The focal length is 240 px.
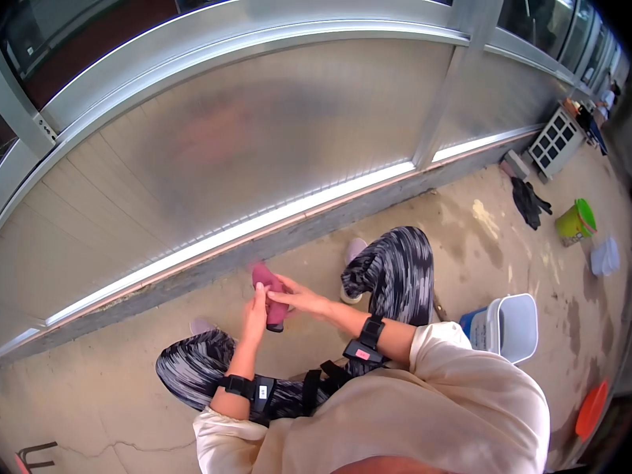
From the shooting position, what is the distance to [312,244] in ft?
3.079

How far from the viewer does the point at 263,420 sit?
35.1cm

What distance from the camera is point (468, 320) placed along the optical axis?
2.493 ft

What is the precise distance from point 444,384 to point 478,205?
111.9cm

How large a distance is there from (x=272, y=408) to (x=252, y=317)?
197 mm

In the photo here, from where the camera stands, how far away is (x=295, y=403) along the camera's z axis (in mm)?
412

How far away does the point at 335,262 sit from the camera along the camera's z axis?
90.8 cm

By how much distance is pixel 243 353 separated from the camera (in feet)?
1.277

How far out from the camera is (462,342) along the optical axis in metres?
0.370

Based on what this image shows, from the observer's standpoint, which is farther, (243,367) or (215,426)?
(243,367)

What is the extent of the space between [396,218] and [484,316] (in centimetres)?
54.8

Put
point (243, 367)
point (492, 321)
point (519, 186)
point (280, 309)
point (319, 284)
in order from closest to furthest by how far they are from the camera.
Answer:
point (243, 367) → point (280, 309) → point (492, 321) → point (319, 284) → point (519, 186)

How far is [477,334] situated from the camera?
68.0cm

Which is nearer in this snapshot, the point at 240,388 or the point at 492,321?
the point at 240,388

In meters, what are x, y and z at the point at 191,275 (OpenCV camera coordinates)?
(-0.413, 0.128, 0.729)

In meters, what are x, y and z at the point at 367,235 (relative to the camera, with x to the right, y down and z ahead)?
(0.209, -0.007, 0.972)

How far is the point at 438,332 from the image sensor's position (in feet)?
1.184

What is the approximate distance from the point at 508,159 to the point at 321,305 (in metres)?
1.537

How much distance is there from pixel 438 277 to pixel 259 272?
73.9 centimetres

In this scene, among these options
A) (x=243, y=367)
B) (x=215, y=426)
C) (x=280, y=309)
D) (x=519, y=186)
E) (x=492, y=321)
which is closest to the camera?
(x=215, y=426)

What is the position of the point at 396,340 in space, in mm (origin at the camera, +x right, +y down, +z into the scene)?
(143, 179, 383)

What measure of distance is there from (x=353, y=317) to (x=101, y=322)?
1.028 metres
